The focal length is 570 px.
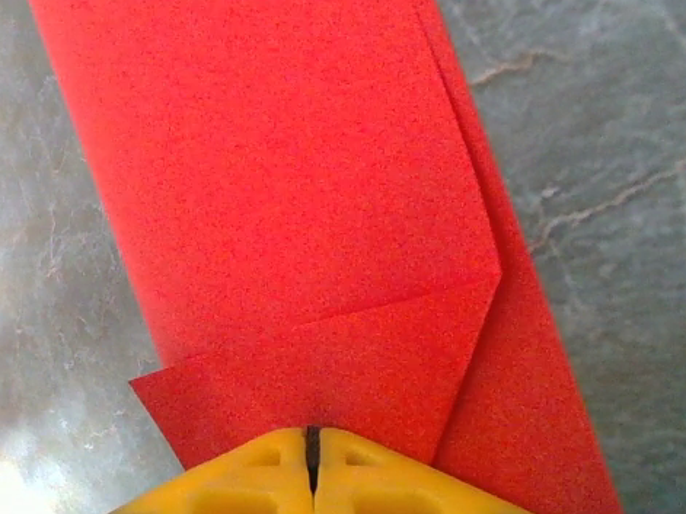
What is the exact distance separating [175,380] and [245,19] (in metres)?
0.073

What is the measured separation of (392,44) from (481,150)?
1.6 cm

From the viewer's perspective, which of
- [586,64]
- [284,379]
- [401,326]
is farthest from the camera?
[284,379]

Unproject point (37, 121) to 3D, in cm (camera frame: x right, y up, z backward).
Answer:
(-8.9, 3.9, -16.0)

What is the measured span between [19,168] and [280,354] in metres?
0.140

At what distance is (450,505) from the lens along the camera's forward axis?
2.72 inches

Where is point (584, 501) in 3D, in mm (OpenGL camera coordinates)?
(26, -26, -62)

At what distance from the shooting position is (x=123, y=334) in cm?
15.1

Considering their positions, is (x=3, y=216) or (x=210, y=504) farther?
(x=3, y=216)

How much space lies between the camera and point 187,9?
91mm

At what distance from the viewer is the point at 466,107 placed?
0.199 feet

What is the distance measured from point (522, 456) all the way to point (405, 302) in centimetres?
2.2

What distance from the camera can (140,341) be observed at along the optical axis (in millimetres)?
144

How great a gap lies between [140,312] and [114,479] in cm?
8.7

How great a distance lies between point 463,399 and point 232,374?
51 millimetres

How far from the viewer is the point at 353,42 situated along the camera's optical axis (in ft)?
0.226

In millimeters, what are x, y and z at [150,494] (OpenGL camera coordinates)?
(-24, -29, -70)

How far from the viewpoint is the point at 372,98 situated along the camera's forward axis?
6.9 cm

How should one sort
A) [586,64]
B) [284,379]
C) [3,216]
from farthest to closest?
[3,216], [284,379], [586,64]

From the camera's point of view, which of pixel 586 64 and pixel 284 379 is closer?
pixel 586 64

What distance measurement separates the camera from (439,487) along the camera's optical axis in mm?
73

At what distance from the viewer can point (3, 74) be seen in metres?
0.172

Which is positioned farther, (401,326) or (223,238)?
(223,238)
